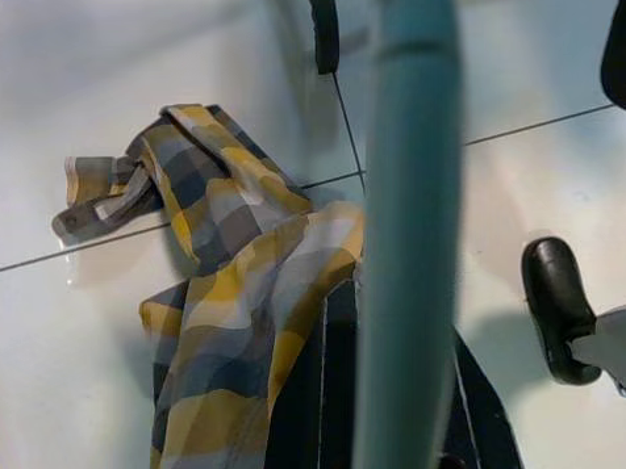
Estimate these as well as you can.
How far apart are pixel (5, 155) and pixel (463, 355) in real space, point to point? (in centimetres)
The distance from pixel (5, 155) to pixel (463, 355) is 71.1cm.
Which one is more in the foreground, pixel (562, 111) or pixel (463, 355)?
Of pixel (562, 111) and pixel (463, 355), the lower depth value goes to pixel (463, 355).
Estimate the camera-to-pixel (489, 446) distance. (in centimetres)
Pixel (489, 446) is at a depth of 6.9cm.
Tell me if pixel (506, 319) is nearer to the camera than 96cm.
Yes
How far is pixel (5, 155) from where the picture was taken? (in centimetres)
The distance between the lens and pixel (5, 155) is 66.2cm.
